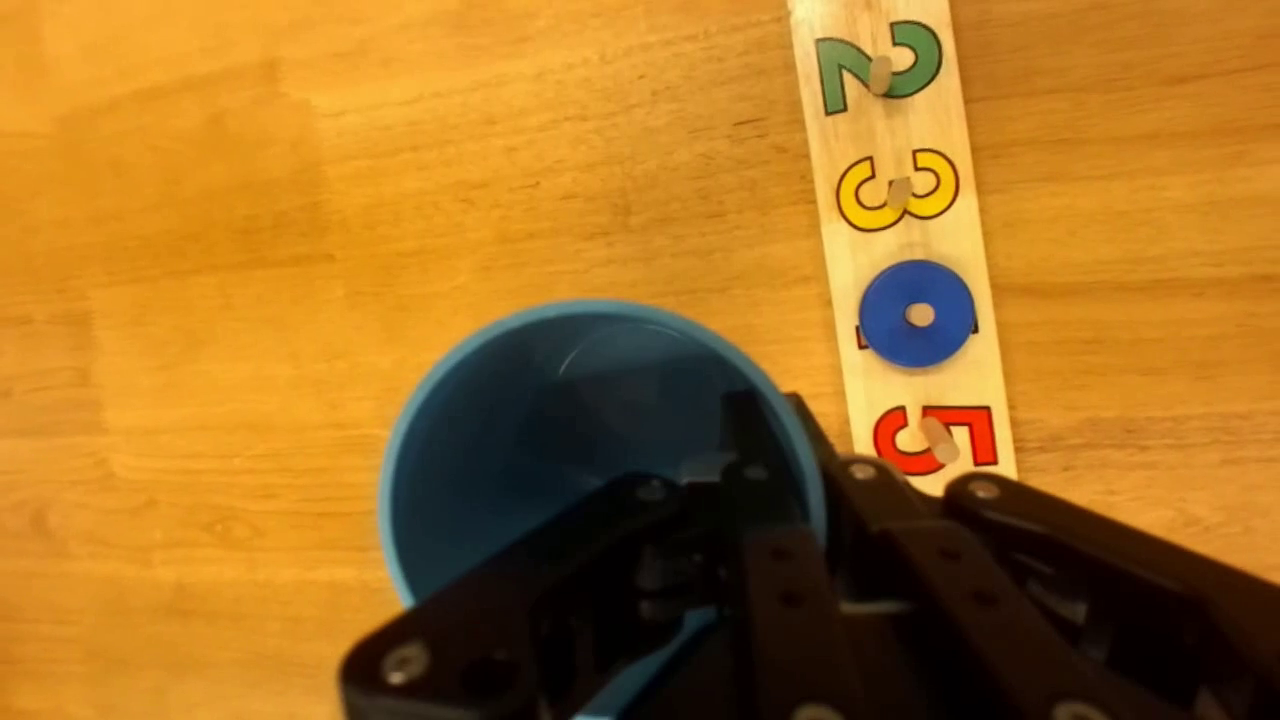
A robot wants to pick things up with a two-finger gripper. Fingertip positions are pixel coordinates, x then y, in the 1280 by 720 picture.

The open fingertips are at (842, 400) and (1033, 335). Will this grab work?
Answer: No

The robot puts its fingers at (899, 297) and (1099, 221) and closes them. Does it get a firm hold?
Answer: No

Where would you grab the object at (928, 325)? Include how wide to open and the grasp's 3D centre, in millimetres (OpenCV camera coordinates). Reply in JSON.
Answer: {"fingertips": [[911, 230], [912, 394]], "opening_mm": 59, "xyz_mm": [97, -18, 264]}

